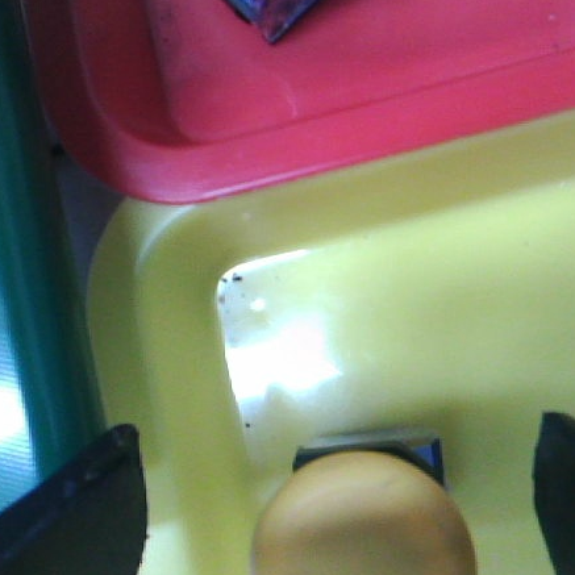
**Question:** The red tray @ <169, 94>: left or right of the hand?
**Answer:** left

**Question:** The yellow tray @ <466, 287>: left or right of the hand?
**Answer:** right

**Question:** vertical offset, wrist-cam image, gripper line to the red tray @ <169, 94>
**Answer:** up: 2.3 in

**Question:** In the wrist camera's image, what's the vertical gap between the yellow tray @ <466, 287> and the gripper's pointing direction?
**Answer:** up: 0.3 in

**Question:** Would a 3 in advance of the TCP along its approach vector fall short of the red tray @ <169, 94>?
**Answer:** yes

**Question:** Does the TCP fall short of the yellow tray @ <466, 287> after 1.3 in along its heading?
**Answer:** yes

